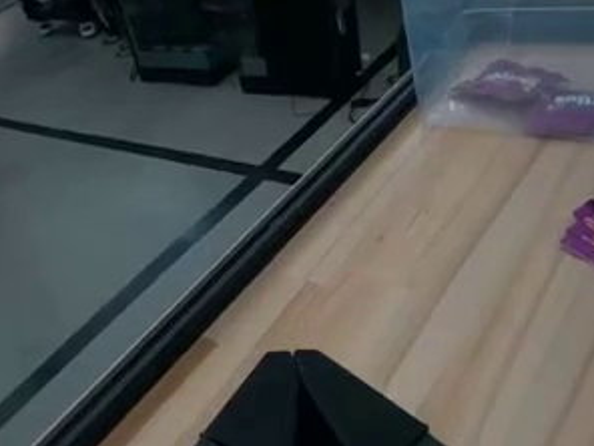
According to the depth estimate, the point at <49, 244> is 2.1 metres from the camera.
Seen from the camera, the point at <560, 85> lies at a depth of 0.5 metres.
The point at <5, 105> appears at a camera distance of 3.3 metres.
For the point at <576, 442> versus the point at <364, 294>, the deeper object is the point at <364, 294>.
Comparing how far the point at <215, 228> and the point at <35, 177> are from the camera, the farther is the point at <35, 177>.
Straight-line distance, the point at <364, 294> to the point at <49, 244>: 1.9 metres.
